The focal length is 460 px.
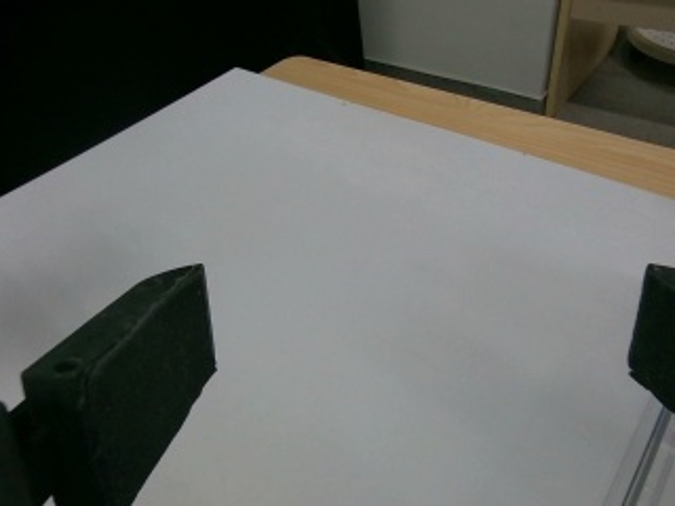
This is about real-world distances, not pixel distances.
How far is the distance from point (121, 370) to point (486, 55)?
1618mm

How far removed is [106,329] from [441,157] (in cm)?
37.3

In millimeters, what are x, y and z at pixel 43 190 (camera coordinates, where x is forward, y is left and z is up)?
(480, 290, 62)

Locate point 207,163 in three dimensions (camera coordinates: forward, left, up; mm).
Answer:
(464, 126, 88)

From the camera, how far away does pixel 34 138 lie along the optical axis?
999 millimetres

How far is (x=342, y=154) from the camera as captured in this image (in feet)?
1.422

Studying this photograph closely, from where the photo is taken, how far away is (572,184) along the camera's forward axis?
0.349m

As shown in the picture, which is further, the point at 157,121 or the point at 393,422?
the point at 157,121

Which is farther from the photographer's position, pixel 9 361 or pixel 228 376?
pixel 9 361

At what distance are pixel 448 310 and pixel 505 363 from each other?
5.0cm

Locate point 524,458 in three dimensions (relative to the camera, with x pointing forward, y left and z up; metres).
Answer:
(0.221, -0.094, -0.103)

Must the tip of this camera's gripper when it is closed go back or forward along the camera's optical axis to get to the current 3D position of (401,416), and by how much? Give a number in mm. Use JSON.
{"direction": "forward", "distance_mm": 138}

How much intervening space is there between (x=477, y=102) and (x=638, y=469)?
0.396 metres

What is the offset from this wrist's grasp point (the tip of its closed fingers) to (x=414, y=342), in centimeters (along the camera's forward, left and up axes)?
(16.9, -2.9, -4.9)

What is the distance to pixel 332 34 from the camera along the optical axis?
4.917 feet

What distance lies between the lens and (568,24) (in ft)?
4.068

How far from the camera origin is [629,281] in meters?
0.278

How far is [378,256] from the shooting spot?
336 mm

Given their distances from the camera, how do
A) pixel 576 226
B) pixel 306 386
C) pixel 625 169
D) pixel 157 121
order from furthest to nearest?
pixel 157 121, pixel 625 169, pixel 576 226, pixel 306 386

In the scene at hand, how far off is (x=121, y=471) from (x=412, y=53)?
176.8cm

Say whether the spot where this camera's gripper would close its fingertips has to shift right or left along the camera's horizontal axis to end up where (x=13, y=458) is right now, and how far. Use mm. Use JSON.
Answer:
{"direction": "left", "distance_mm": 54}

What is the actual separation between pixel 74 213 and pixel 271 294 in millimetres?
233

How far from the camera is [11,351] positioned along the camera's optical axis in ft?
1.108

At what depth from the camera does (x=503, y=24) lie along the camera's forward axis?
1.342 metres

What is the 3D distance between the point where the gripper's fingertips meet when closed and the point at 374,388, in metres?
0.169

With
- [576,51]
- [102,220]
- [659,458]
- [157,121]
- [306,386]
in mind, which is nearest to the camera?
[659,458]

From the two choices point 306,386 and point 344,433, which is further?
point 306,386
